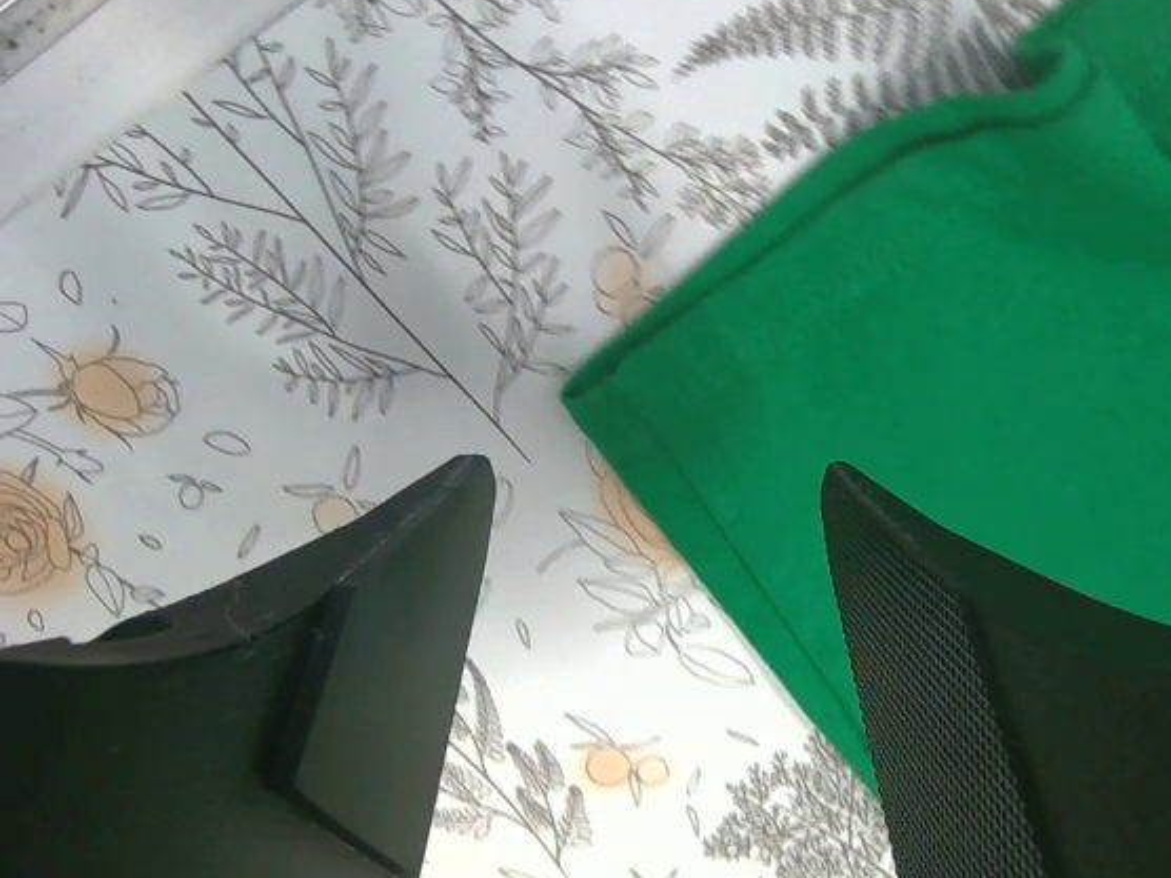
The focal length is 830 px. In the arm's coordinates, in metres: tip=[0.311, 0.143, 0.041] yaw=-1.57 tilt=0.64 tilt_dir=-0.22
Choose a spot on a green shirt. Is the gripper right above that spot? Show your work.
Green shirt: at (1011, 310)
Where the gripper would land: (632, 438)
Offset right in the image ~ 0.081 m
Offset up in the image ~ 0.026 m
Image right, in the arm's axes = (cos(yaw), sin(yaw)) = (cos(-1.57), sin(-1.57)) = (0.001, -1.000)
Image up, in the arm's axes = (-sin(yaw), cos(yaw)) = (1.000, 0.001)
Move = offset right * image right + offset up * image up = 0.081 * (0.001, -1.000) + 0.026 * (1.000, 0.001) = (0.026, -0.081) m
Target = tip + move = (0.311, 0.143) + (0.026, -0.081) = (0.337, 0.062) m
Distance to move = sqrt(0.026**2 + (-0.081)**2) = 0.085 m
Lined up (within 0.02 m)? 0.085 >= 0.02, so no
